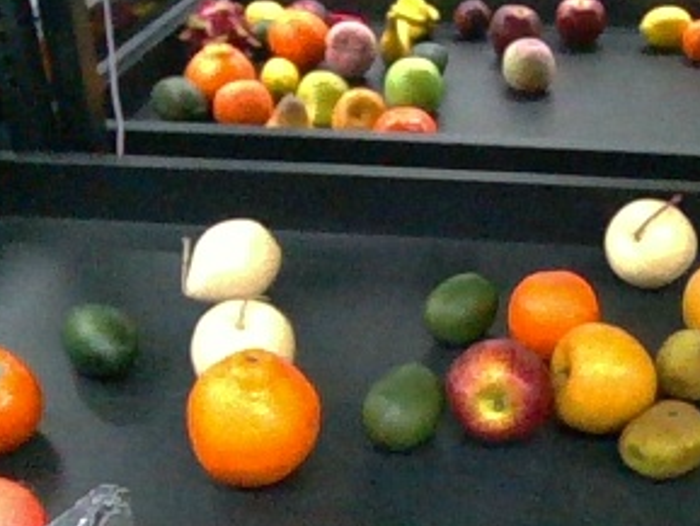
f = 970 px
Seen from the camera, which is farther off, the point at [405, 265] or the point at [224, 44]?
point at [224, 44]
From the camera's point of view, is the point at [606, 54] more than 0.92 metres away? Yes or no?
Yes.
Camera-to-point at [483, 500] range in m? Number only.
0.69
